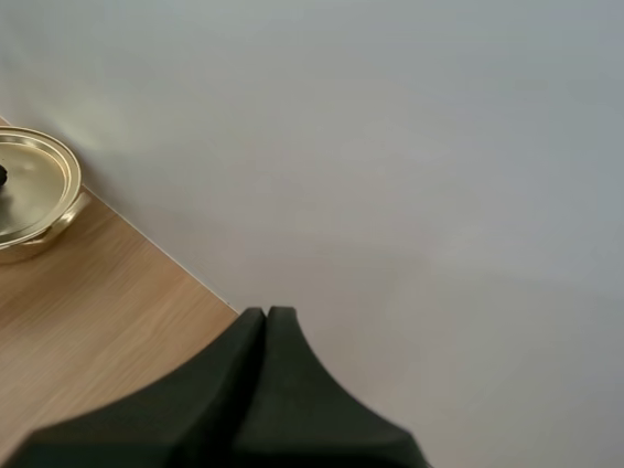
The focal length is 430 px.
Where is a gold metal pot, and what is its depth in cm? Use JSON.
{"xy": [12, 222], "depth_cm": 43.8}
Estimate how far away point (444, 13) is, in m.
0.188
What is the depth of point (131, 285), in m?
0.506
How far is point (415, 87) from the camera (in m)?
0.217
